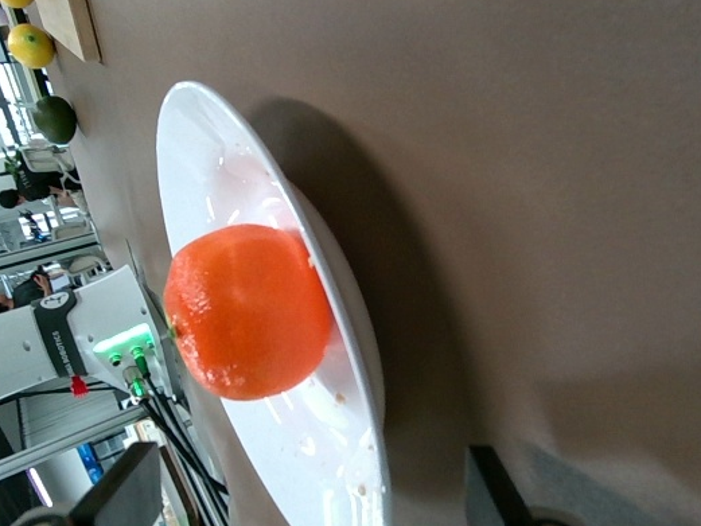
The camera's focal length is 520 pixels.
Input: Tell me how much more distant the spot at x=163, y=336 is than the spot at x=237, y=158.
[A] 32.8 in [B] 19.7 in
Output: [B]
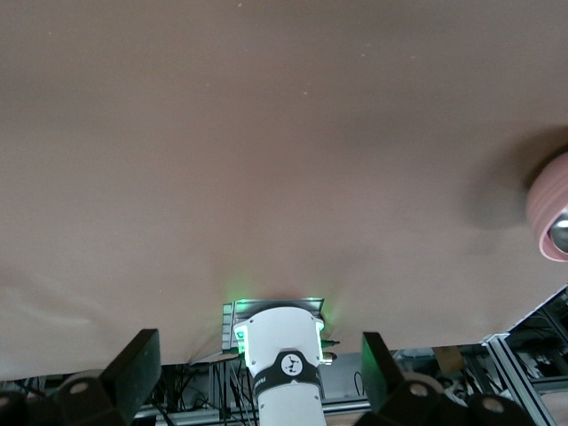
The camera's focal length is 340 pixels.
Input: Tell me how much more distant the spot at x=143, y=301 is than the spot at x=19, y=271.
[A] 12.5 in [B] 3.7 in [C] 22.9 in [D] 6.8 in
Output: [B]
